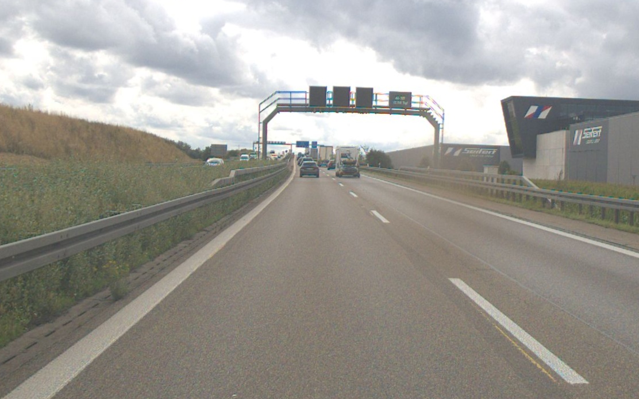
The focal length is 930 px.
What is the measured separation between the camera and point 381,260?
48.9 feet

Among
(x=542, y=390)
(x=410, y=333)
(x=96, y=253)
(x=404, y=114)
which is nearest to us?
(x=542, y=390)

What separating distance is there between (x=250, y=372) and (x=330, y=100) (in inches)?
2607

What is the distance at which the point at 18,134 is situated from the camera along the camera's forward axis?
259ft

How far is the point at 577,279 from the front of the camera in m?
12.9

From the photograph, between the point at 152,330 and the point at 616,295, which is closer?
the point at 152,330

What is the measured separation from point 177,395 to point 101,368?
111 centimetres

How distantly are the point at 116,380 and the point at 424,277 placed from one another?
674cm

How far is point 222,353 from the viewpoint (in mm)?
7722

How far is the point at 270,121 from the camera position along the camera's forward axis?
7331cm

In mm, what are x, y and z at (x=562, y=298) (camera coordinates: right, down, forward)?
(2886, 1119, 10998)

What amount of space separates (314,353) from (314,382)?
3.46 feet

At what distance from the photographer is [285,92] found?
72781 mm

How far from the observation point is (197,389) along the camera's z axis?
649cm

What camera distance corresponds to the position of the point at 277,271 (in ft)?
44.3

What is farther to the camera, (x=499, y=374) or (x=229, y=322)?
(x=229, y=322)

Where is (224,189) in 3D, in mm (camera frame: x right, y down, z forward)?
(-2741, -294, 26831)

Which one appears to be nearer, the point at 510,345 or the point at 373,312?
the point at 510,345

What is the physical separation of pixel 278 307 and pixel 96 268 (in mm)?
2509

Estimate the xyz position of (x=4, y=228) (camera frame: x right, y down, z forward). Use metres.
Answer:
(-3.10, 0.27, 9.24)

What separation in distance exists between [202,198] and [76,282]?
34.9ft

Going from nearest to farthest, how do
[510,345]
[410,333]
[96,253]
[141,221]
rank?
[510,345] → [410,333] → [96,253] → [141,221]

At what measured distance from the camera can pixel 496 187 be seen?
45.1 meters
